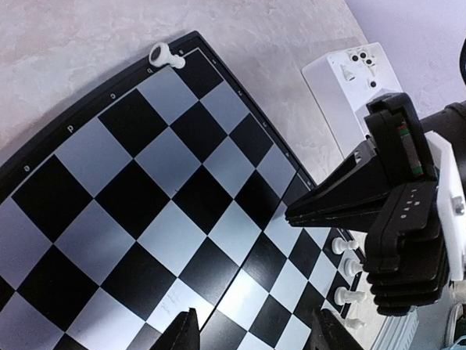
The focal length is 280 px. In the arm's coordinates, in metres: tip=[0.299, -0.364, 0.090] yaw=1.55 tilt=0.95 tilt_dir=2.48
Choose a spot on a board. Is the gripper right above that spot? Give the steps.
Board: pixel (143, 205)
Where the gripper would land: (178, 300)
Offset right in the image ~ -0.023 m
Offset up in the image ~ 0.053 m
Image right, in the arm's axes = (cos(yaw), sin(yaw)) = (cos(1.55), sin(1.55)) = (0.021, 1.000)
Image up, in the arm's axes = (-sin(yaw), cos(yaw)) = (-1.000, 0.021)
Move = offset right * image right + offset up * image up = -0.023 * (0.021, 1.000) + 0.053 * (-1.000, 0.021) = (-0.053, -0.022) m
Goal = tip + move = (0.299, -0.364) + (-0.053, -0.022) = (0.246, -0.386) m
Length of the move = sqrt((-0.053)**2 + (-0.022)**2) = 0.057 m
Lined up (within 0.02 m)? 0.057 >= 0.02, so no
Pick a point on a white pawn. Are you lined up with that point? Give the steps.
White pawn: pixel (342, 297)
Where the gripper would land: (178, 300)
Offset right in the image ~ 0.153 m
Offset up in the image ~ -0.017 m
Image right, in the arm's axes = (cos(yaw), sin(yaw)) = (cos(1.55), sin(1.55)) = (0.021, 1.000)
Image up, in the arm's axes = (-sin(yaw), cos(yaw)) = (-1.000, 0.021)
Move = offset right * image right + offset up * image up = 0.153 * (0.021, 1.000) + (-0.017) * (-1.000, 0.021) = (0.020, 0.153) m
Goal = tip + move = (0.299, -0.364) + (0.020, 0.153) = (0.319, -0.211) m
Length of the move = sqrt(0.020**2 + 0.153**2) = 0.154 m
Lined up (within 0.02 m)? 0.154 >= 0.02, so no
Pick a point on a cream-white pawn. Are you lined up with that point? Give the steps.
Cream-white pawn: pixel (160, 55)
Where the gripper would land: (178, 300)
Offset right in the image ~ -0.026 m
Offset up in the image ~ 0.147 m
Image right, in the arm's axes = (cos(yaw), sin(yaw)) = (cos(1.55), sin(1.55)) = (0.021, 1.000)
Image up, in the arm's axes = (-sin(yaw), cos(yaw)) = (-1.000, 0.021)
Move = offset right * image right + offset up * image up = -0.026 * (0.021, 1.000) + 0.147 * (-1.000, 0.021) = (-0.148, -0.023) m
Goal = tip + move = (0.299, -0.364) + (-0.148, -0.023) = (0.151, -0.387) m
Length of the move = sqrt((-0.148)**2 + (-0.023)**2) = 0.150 m
Lined up (within 0.02 m)? 0.150 >= 0.02, so no
